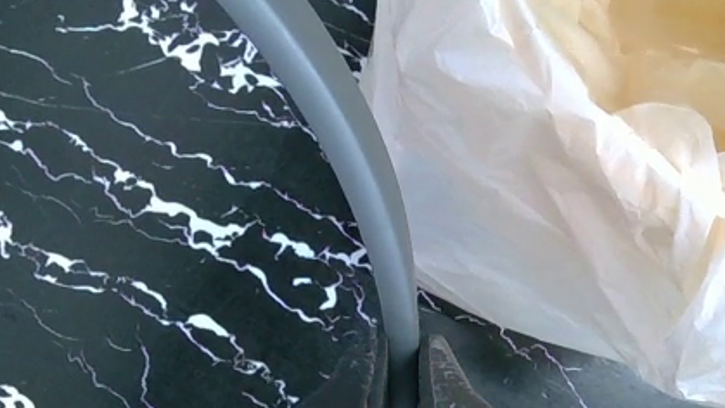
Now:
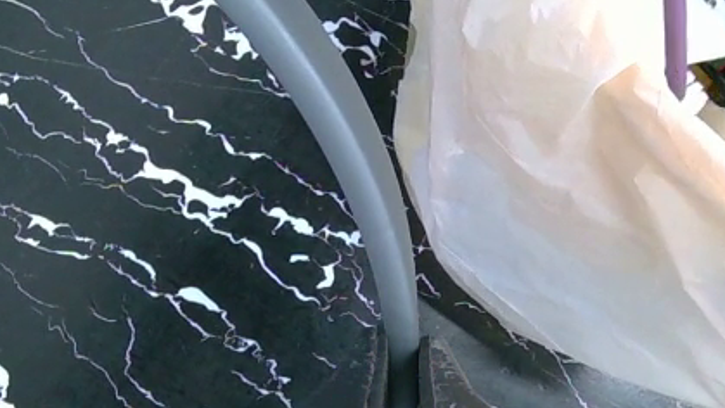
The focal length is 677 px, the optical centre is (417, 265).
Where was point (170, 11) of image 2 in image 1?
[168, 51]
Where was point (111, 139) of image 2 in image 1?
[119, 177]
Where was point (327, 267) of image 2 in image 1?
[329, 288]
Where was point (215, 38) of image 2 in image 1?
[212, 75]
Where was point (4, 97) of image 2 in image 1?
[18, 144]
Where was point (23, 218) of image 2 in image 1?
[41, 257]
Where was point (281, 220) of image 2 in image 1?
[282, 245]
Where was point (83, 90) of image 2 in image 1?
[91, 132]
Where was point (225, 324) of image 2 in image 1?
[234, 348]
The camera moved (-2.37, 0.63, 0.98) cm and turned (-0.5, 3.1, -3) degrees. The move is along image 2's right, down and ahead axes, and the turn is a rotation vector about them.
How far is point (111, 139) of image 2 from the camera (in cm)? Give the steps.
Match in image 1: (119, 177)
Lens distortion: small
With the camera's turn undone = (119, 177) rotated by (0.5, -3.1, 3) degrees = (79, 152)
Parallax in x = 79 - 111 = -32 px
Pixels from centre = 79 - 417 = -338 px
Depth = (focal length * move right - pixels from centre * move ahead) / parallax = (677 * (-2.37) - (-338) * 0.98) / (-32) = (-1604.49 - (-331.24)) / (-32) = -1273.25 / (-32) = 39.8 cm
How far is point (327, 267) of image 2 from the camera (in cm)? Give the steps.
Match in image 1: (329, 288)
Lens distortion: small
With the camera's turn undone = (329, 288) rotated by (0.5, -3.1, 3) degrees = (291, 277)
Parallax in x = 291 - 327 = -36 px
Pixels from centre = 291 - 417 = -126 px
Depth = (focal length * move right - pixels from centre * move ahead) / parallax = (677 * (-2.37) - (-126) * 0.98) / (-36) = (-1604.49 - (-123.48)) / (-36) = -1481.01 / (-36) = 41.1 cm
